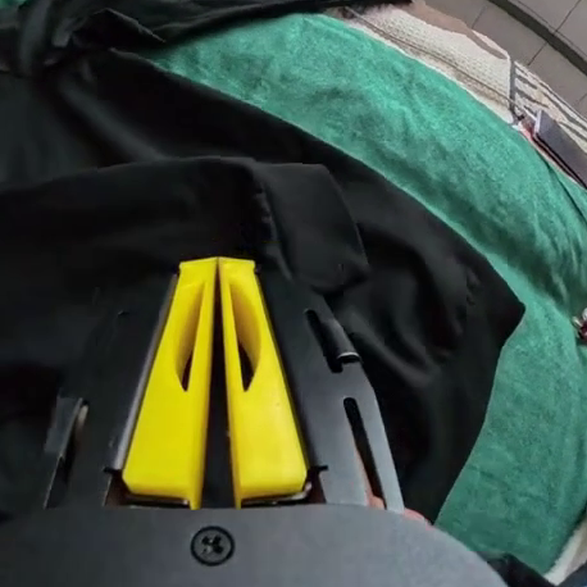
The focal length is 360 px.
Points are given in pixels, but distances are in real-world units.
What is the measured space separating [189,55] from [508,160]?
38.3cm

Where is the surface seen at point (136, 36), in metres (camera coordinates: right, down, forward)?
(-0.153, -0.267, 0.289)

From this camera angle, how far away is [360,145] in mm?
338

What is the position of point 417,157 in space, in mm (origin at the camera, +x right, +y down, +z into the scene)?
(130, -135, 345)

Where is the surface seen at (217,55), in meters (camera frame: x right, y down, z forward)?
(-0.073, -0.256, 0.329)

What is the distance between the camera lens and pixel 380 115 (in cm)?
34.5

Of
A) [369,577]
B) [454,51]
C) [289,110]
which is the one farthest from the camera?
[454,51]

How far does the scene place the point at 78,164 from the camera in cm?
25.6

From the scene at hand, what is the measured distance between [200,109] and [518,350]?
0.378 meters

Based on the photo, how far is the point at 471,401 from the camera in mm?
279

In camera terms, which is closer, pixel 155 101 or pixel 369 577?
pixel 369 577

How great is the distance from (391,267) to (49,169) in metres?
0.300

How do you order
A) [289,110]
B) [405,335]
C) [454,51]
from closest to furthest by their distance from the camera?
1. [405,335]
2. [289,110]
3. [454,51]

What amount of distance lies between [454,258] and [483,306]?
0.164ft

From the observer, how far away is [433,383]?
264 mm

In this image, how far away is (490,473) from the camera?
0.937 feet

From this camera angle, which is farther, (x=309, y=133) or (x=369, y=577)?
(x=309, y=133)

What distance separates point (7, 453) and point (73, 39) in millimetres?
387

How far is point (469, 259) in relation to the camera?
12.15 inches

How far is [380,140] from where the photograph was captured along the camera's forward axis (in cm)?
34.1

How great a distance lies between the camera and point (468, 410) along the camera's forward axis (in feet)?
0.907

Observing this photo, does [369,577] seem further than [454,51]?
No

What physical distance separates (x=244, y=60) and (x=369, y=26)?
8.81 inches
